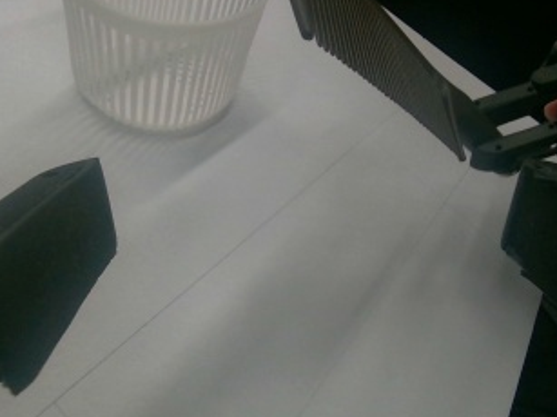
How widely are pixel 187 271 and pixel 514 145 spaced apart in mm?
191

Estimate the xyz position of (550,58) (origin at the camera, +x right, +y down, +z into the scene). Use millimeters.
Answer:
(155, -85, 220)

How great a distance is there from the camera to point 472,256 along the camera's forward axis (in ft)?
1.06

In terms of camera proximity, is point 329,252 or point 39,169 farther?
point 329,252

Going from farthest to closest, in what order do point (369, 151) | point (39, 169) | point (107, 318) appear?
point (369, 151)
point (39, 169)
point (107, 318)

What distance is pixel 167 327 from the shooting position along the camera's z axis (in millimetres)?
213

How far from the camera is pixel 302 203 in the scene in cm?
29.2

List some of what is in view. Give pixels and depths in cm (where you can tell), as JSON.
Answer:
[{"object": "basket", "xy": [162, 53], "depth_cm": 22.0}, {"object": "comb", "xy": [380, 60]}]

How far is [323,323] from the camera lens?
0.24 m

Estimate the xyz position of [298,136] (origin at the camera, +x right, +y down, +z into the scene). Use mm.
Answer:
(17, -60, 332)

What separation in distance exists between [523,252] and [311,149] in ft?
0.83

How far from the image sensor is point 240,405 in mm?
203

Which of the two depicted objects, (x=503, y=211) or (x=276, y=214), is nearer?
(x=276, y=214)

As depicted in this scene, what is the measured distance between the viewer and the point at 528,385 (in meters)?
0.27

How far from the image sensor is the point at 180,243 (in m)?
0.24

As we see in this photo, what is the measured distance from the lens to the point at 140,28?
0.665ft

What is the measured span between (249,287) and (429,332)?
12.8 cm

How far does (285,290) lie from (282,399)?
0.207 ft
